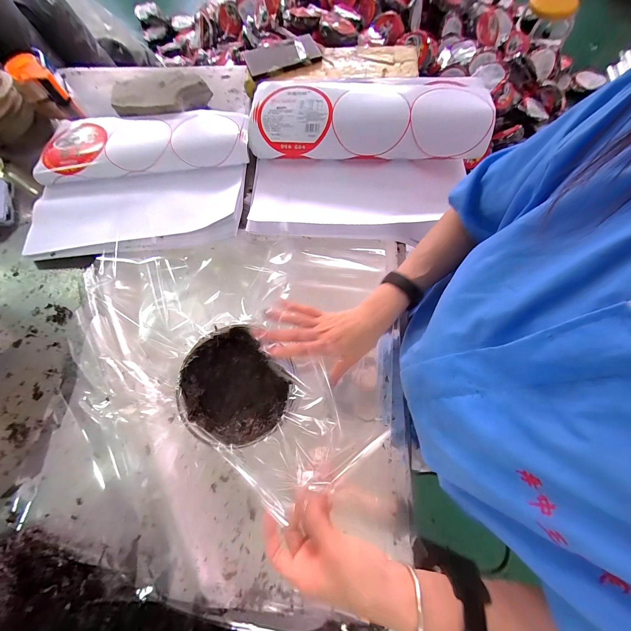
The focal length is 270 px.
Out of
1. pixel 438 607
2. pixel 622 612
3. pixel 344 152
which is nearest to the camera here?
pixel 622 612

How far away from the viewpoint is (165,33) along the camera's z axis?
5.710 feet

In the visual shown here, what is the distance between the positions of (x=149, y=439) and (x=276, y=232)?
42.2cm

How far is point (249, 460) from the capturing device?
38.1 centimetres

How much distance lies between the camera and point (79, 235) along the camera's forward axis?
0.547 meters

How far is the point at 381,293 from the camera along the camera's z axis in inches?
15.94

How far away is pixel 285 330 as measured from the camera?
0.373m

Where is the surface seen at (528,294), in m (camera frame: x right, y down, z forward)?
(0.171, -0.017, 0.217)

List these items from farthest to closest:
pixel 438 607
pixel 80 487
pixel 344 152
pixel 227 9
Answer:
pixel 227 9
pixel 344 152
pixel 80 487
pixel 438 607

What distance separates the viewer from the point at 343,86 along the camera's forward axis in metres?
0.586

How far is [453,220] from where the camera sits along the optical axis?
39.2 cm

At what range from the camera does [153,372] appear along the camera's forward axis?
0.461 meters

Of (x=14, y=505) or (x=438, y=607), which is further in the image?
(x=14, y=505)

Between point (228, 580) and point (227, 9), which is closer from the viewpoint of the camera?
point (228, 580)

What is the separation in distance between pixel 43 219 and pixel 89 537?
0.597 m

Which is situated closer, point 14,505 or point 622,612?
point 622,612

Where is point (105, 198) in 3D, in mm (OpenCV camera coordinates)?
(-445, -249, 572)

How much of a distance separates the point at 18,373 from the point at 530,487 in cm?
76.5

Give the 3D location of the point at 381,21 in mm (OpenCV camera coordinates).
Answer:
(253, -1131, 1039)

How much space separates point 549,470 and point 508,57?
174.5 centimetres

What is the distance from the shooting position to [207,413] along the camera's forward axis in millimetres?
440

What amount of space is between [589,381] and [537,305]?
0.063m

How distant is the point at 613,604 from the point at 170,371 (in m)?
0.533
